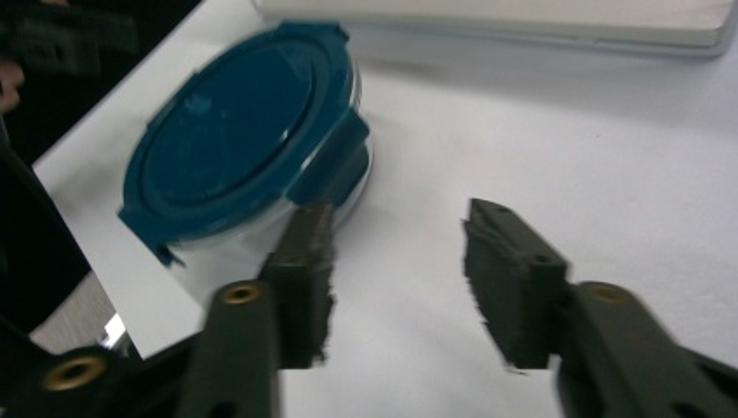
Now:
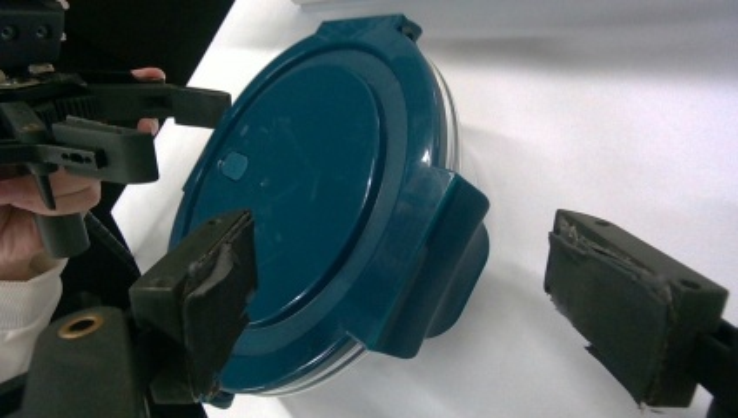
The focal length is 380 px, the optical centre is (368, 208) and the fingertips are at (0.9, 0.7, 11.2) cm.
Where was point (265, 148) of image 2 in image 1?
[227, 93]
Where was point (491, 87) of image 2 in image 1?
[393, 92]
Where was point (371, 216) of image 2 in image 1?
[299, 128]
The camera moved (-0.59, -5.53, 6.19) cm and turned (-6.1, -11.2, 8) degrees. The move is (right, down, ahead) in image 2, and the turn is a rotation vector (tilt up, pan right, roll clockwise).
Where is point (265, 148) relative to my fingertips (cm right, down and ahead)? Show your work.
Match in image 1: (227, 93)
Lens distortion: small
Without the rotation = (227, 93) rotated by (6.1, 11.2, -8) degrees = (286, 71)
Shift in y = 71 − 148 = -77 px
Pixels from centre = 71 − 208 = -137 px
Depth = (focal length × move down − pixels from centre × move ahead) ÷ shift = (380 × (-5.53) − (-137) × 6.19) ÷ (-77) = (-2101.4 − (-848.03)) ÷ (-77) = -1253.37 ÷ (-77) = 16.3 cm
Right of the camera = (x − centre x) × depth ÷ focal length = (265 − 368) × 16.3 ÷ 380 = -4.4 cm
Down from the camera = (y − centre y) × depth ÷ focal length = (148 − 208) × 16.3 ÷ 380 = -2.6 cm
Offset = (right, down, depth) − fingertips = (-4.4, -2.6, 16.3) − (0.9, 0.7, 11.2) = (-5.3, -3.3, 5.1) cm
Would the fingertips close on that exact spot? no
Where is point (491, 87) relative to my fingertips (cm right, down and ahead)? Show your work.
Match in image 1: (393, 92)
Lens distortion: small
Without the rotation = (393, 92) rotated by (6.1, 11.2, -8) degrees = (451, 34)
Shift in y = 34 − 87 = -53 px
Pixels from centre = 34 − 208 = -174 px
Depth = (focal length × move down − pixels from centre × move ahead) ÷ shift = (380 × (-5.53) − (-174) × 6.19) ÷ (-53) = (-2101.4 − (-1077.06)) ÷ (-53) = -1024.34 ÷ (-53) = 19.3 cm
Right of the camera = (x − centre x) × depth ÷ focal length = (491 − 368) × 19.3 ÷ 380 = 6.2 cm
Down from the camera = (y − centre y) × depth ÷ focal length = (87 − 208) × 19.3 ÷ 380 = -6.1 cm
Offset = (right, down, depth) − fingertips = (6.2, -6.1, 19.3) − (0.9, 0.7, 11.2) = (5.3, -6.8, 8.1) cm
Would the fingertips close on that exact spot? no
